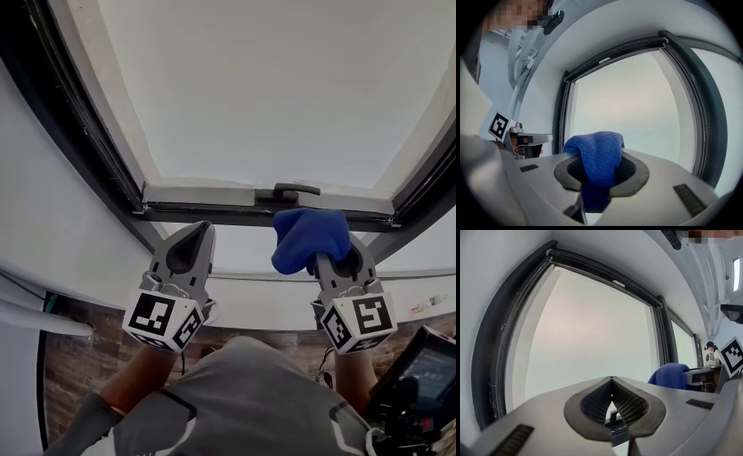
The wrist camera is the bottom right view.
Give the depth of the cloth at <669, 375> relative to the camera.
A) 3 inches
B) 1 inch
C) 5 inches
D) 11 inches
C
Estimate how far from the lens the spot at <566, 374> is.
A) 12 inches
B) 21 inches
A
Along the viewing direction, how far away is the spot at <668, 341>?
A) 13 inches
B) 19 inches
B
